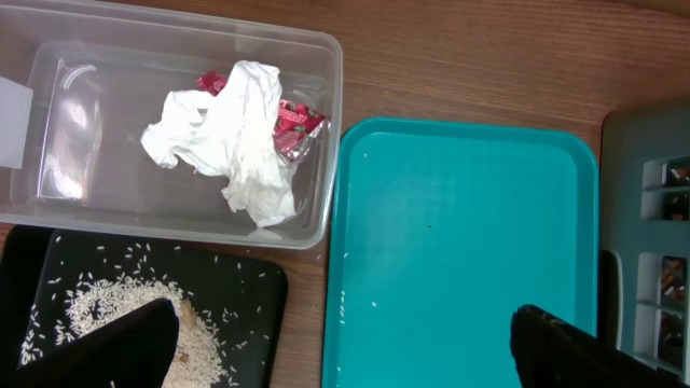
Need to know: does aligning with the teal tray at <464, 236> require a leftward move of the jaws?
No

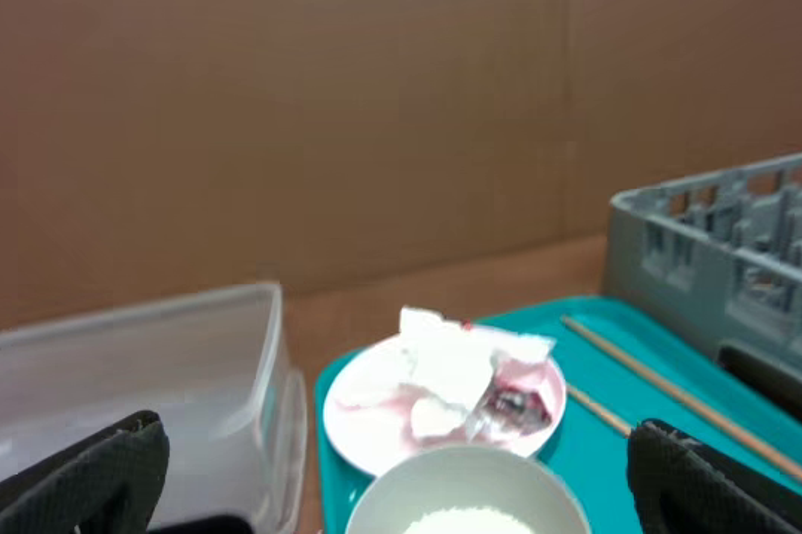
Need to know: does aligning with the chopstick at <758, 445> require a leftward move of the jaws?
No

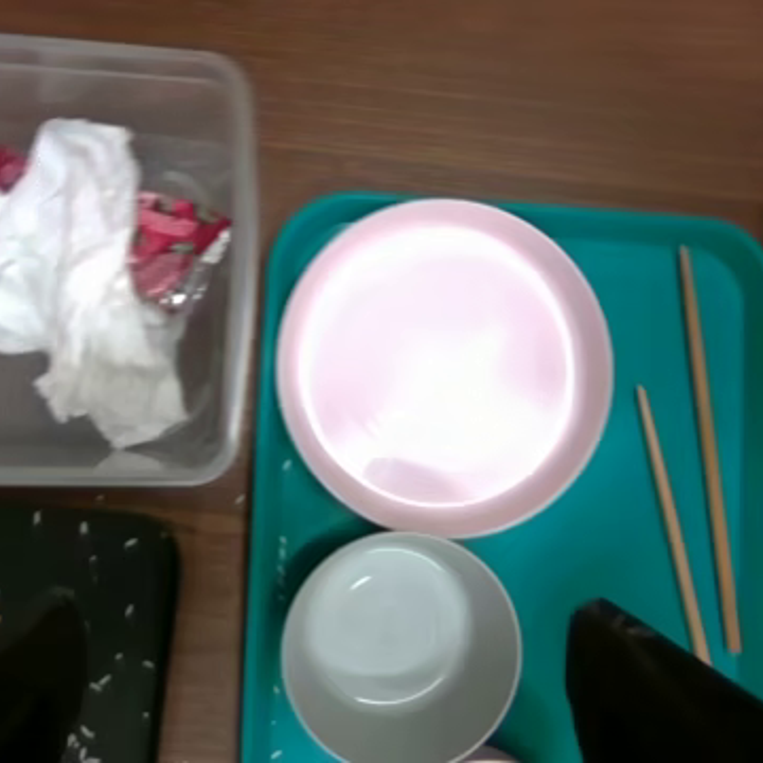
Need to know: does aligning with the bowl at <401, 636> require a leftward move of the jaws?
No

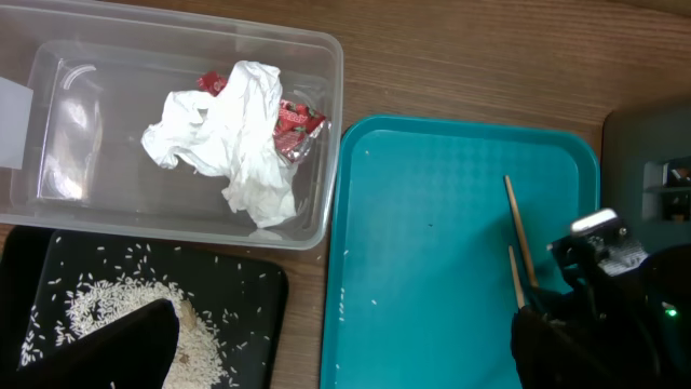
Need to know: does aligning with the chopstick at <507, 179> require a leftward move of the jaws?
No

